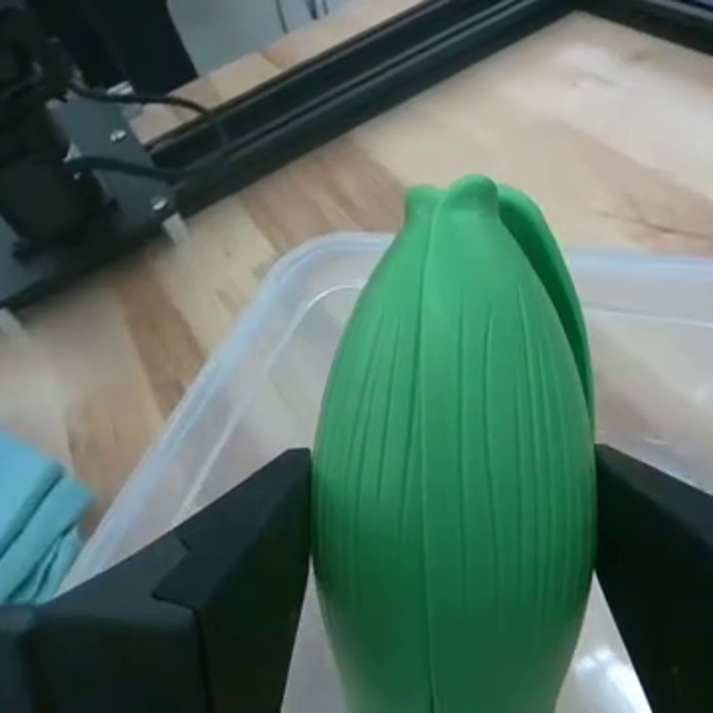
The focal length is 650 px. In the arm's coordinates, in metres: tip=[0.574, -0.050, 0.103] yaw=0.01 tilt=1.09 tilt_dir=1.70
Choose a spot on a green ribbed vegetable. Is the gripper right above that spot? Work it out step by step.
Green ribbed vegetable: pixel (456, 422)
Going straight down, the gripper lands at: (450, 469)
Gap right in the picture: about 0.004 m
Gap up in the picture: about -0.010 m, after correcting for the viewing angle (in raw pixels, the point is above the landing spot)
Picture right, in the arm's axes = (cos(yaw), sin(yaw)) = (cos(0.01), sin(0.01)) = (1.000, 0.010)
Picture up, in the arm's axes = (-sin(yaw), cos(yaw)) = (-0.010, 1.000)
Move = gap right * picture right + gap up * picture up = 0.004 * (1.000, 0.010) + (-0.010) * (-0.010, 1.000) = (0.004, -0.010) m
Goal = tip + move = (0.574, -0.050) + (0.004, -0.010) = (0.578, -0.060) m
Length of the move = sqrt(0.004^2 + (-0.010)^2) = 0.011 m
Lined up (within 0.02 m)? 0.011 < 0.02, so yes
